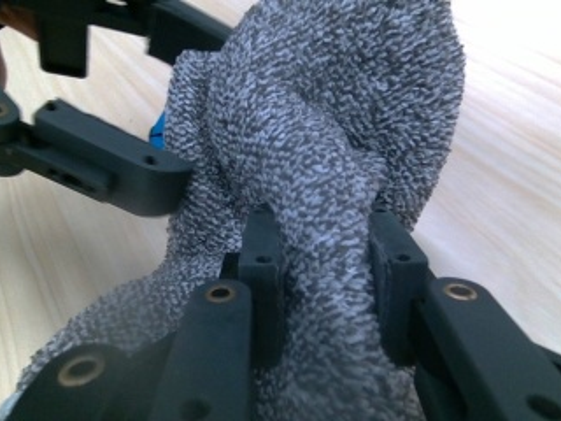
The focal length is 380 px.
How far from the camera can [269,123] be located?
0.314 ft

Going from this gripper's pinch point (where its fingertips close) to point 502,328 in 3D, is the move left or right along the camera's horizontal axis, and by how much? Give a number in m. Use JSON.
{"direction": "right", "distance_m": 0.026}

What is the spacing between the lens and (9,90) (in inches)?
12.80

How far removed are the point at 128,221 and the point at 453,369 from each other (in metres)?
0.193

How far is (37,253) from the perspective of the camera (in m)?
0.218

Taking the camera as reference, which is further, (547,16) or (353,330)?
(547,16)

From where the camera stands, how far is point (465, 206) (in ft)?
0.559

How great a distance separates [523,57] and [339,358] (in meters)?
0.214

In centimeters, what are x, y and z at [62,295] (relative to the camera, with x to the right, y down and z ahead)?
(-11.4, 4.4, 19.8)

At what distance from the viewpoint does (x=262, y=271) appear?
72 millimetres

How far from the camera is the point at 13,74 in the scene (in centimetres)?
33.8

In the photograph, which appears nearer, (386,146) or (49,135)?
(49,135)

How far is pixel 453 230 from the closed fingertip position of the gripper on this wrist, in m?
0.085

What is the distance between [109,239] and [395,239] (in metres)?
0.175

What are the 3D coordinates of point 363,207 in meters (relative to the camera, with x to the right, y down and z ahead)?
(0.019, -0.001, 0.089)

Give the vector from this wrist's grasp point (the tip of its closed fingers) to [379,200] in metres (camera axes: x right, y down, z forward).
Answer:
(0.019, -0.011, -0.001)

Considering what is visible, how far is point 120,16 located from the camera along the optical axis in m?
0.150

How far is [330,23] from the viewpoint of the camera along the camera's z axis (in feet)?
0.322

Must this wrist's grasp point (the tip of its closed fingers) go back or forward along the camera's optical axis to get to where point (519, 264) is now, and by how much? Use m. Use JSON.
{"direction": "forward", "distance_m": 0.039}

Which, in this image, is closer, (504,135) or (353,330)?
(353,330)

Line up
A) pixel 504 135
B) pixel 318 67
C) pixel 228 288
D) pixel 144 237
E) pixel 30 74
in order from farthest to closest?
pixel 30 74 → pixel 144 237 → pixel 504 135 → pixel 318 67 → pixel 228 288

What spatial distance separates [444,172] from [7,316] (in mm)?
235

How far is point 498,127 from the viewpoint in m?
0.188

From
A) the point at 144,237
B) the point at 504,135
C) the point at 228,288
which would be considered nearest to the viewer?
the point at 228,288

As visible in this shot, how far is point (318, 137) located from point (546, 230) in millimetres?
121

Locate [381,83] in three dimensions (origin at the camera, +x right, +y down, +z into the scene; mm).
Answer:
(27, -34, 100)
